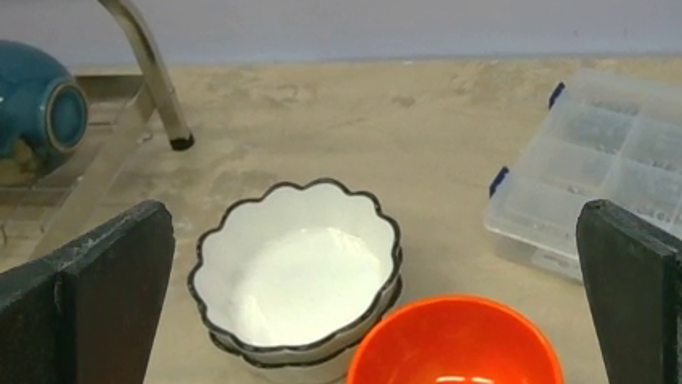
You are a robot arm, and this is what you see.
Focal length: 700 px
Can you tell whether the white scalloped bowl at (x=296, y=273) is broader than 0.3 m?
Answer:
No.
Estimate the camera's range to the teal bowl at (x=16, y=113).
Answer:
Approximately 53.7 cm.
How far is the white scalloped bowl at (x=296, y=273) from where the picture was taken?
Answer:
Approximately 49.7 cm.
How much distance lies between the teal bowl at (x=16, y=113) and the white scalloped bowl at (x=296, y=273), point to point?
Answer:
Approximately 25.3 cm.
